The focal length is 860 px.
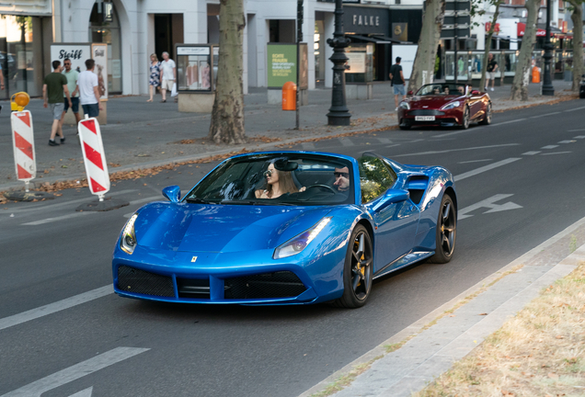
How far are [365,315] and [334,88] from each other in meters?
19.0

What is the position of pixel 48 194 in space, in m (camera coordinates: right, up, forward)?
(-3.67, 0.06, 12.92)

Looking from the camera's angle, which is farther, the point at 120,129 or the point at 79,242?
the point at 120,129

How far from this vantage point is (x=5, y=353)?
527cm

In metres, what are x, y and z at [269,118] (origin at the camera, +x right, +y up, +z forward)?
(-0.74, 2.56, 27.33)

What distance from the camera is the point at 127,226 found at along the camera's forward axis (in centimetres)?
634

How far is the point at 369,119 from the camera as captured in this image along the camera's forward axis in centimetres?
2755

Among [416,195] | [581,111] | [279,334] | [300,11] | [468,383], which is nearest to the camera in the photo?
[468,383]

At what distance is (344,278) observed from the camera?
596cm

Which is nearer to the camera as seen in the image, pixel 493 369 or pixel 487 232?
pixel 493 369

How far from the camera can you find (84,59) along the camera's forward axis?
23.9 meters

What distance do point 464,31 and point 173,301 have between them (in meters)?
31.6

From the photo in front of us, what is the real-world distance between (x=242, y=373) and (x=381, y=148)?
48.3 ft

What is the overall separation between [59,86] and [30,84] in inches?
657

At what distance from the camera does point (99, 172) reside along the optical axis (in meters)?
11.6

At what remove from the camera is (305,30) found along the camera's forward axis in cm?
4681

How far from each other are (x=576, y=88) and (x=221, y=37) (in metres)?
36.1

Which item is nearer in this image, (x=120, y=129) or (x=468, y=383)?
(x=468, y=383)

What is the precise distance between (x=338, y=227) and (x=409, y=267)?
6.58ft

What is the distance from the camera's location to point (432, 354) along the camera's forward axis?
4.71 metres

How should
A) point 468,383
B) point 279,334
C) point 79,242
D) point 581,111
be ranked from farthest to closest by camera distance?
point 581,111
point 79,242
point 279,334
point 468,383

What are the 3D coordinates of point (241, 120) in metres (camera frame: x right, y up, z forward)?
(-1.18, 1.79, 19.86)

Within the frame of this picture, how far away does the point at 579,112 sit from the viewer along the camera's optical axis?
31734 millimetres
